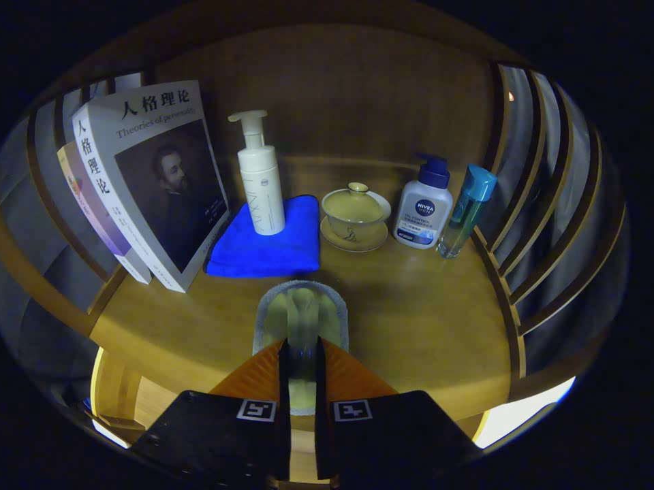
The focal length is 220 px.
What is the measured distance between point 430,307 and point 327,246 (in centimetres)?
15.3

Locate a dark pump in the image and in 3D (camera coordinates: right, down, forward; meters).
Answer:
(434,171), at (0.117, -0.091, 0.207)

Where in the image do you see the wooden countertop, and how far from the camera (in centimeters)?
[411,320], 20.6 centimeters

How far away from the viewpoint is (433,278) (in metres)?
0.247

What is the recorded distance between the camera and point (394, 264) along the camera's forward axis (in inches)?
10.44

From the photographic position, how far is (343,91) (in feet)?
0.724

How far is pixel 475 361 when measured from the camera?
0.523 feet

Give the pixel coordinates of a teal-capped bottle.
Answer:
(466, 207)

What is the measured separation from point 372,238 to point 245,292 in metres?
0.166

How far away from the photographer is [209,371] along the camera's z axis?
15.7 centimetres

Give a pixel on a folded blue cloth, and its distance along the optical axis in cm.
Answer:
[268,241], 26.5 cm

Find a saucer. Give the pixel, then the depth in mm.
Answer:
(356, 246), 268 mm

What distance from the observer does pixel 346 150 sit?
0.946 feet

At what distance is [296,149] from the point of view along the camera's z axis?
11.48 inches

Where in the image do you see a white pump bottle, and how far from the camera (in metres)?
[261, 177], 0.226 metres

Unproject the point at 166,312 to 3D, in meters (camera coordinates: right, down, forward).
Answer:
(-0.188, 0.090, 0.202)

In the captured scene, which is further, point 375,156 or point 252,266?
point 375,156

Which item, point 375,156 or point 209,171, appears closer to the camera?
point 209,171

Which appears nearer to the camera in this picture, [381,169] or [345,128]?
[345,128]

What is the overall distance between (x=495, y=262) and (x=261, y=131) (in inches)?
13.44

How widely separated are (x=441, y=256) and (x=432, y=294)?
0.073m

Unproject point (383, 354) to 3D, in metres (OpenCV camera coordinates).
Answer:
(0.055, 0.115, 0.178)

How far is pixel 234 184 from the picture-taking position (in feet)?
1.072
